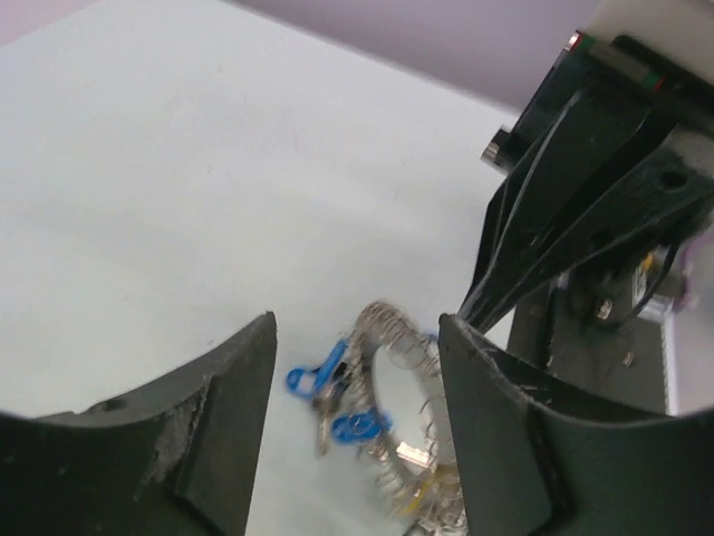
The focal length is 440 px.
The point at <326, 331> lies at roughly 39.9 cm from the camera.
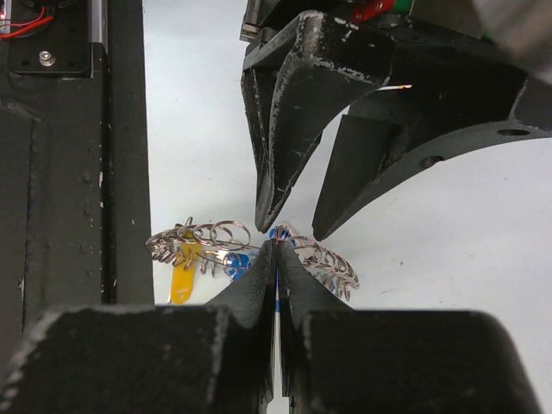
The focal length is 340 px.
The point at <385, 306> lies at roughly 34.0 cm from the camera.
